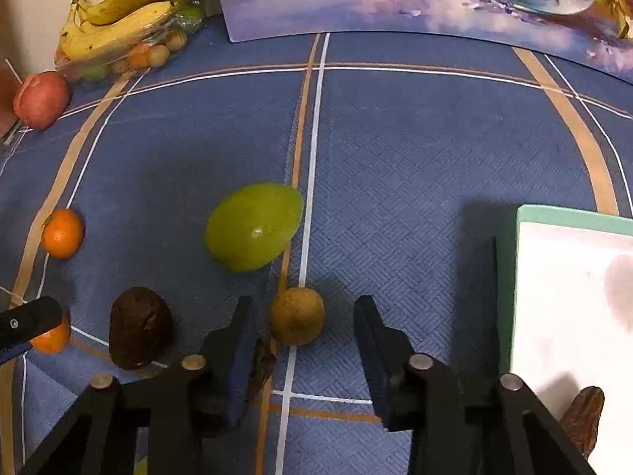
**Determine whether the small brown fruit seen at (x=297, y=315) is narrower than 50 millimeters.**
yes

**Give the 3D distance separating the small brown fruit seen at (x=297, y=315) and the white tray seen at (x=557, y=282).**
137 millimeters

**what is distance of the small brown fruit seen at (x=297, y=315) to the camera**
Close to 124 millimeters.

